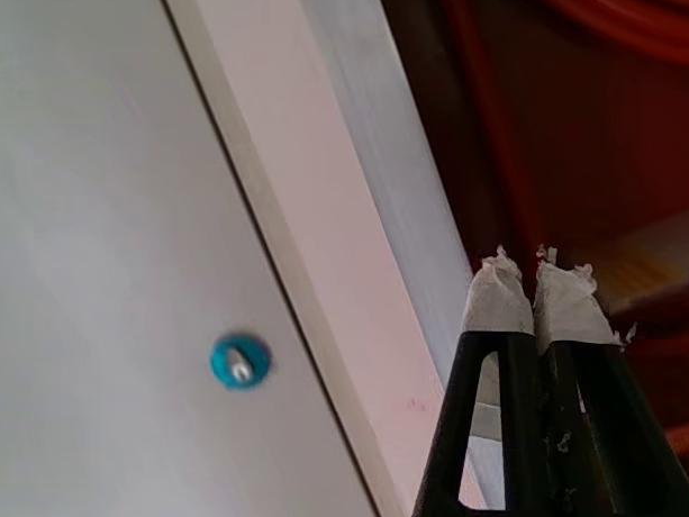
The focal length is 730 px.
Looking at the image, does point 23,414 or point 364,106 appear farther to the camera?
point 23,414

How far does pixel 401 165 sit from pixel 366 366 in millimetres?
264

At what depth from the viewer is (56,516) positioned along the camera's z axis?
2.226ft

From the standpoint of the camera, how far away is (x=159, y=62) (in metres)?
0.605

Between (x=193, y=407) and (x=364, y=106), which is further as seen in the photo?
(x=193, y=407)

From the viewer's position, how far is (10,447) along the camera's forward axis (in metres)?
0.670

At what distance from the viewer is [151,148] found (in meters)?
0.619

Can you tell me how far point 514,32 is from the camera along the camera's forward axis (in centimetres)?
51.0

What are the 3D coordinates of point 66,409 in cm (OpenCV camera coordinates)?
(-23.5, 13.2, 66.1)

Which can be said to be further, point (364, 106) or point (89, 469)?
point (89, 469)

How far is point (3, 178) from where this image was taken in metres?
0.632

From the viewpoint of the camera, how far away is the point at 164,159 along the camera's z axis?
619mm

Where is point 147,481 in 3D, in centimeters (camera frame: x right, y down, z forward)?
(-17.2, 19.9, 66.6)

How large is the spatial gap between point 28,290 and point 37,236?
4.6 centimetres

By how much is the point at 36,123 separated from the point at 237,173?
15.7 cm

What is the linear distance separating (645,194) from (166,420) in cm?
44.4

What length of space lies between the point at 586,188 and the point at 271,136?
0.242 metres

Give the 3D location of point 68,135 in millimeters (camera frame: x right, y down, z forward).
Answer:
(-213, -95, 622)

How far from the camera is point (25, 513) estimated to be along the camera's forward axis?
68.0 cm

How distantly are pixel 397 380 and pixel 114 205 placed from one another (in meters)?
0.269

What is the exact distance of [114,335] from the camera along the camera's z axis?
64.6cm
